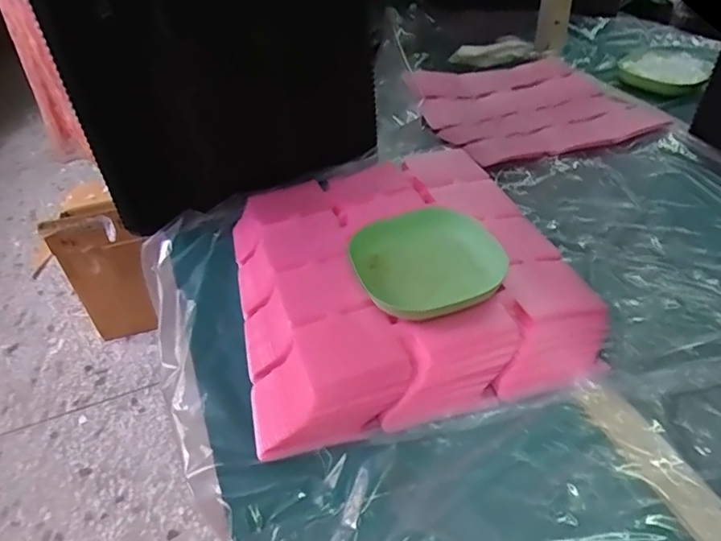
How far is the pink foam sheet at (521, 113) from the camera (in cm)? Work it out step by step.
Opposite edges: (436, 135), (665, 114)
True size ≈ 37.5 cm
Size in pixels = √((665 - 436)² + (135 - 114)²) = 230 px
Focal length ≈ 550 px
Distance from the camera = focal length · true size / size in pixels = 550 · 37.5 / 230 = 89.7 cm
